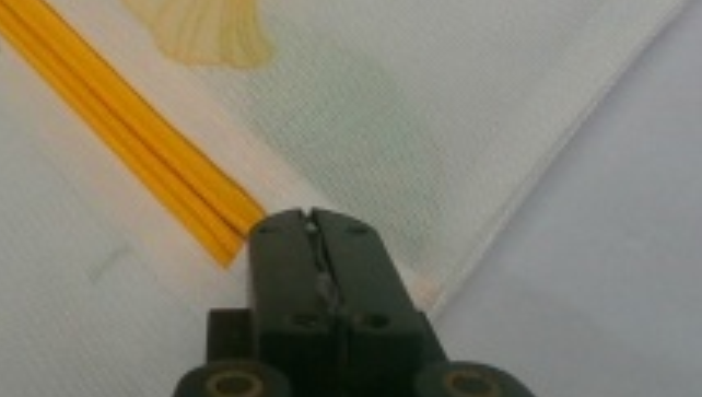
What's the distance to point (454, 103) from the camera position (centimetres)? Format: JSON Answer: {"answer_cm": 12.3}
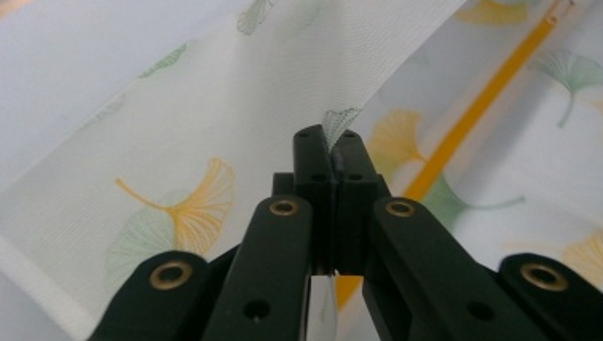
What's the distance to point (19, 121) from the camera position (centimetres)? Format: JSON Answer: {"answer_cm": 25.6}
